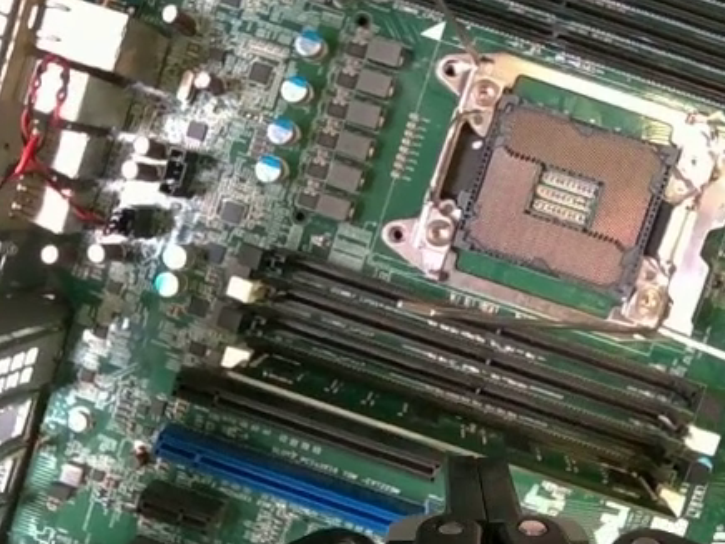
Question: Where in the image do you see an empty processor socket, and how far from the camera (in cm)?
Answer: (564, 193), 21 cm

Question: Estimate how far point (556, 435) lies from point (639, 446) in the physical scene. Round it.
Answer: 3 cm.

